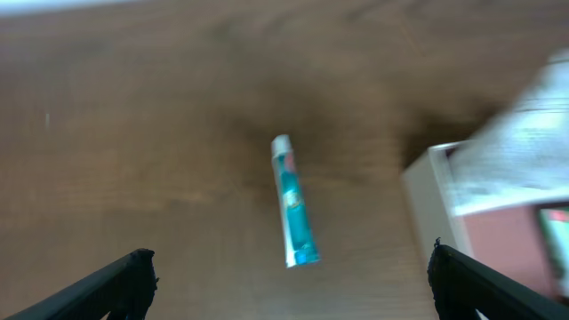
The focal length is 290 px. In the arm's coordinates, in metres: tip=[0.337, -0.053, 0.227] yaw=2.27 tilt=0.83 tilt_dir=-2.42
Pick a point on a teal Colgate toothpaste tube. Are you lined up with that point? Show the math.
Teal Colgate toothpaste tube: pixel (300, 250)
Spot straight below the gripper: (289, 269)
Offset right in the image ≈ 0.011 m
Offset up in the image ≈ 0.019 m
Image right, in the arm's axes = (cos(yaw), sin(yaw)) = (cos(2.27), sin(2.27)) = (-0.644, 0.765)
Image up, in the arm's axes = (-sin(yaw), cos(yaw)) = (-0.765, -0.644)
Move = offset right * image right + offset up * image up = 0.011 * (-0.644, 0.765) + 0.019 * (-0.765, -0.644) = (-0.022, -0.004) m
Target = tip + move = (0.337, -0.053) + (-0.022, -0.004) = (0.315, -0.057) m
Distance to move = sqrt((-0.022)^2 + (-0.004)^2) = 0.022 m
Lined up (within 0.02 m)? 0.022 >= 0.02, so no
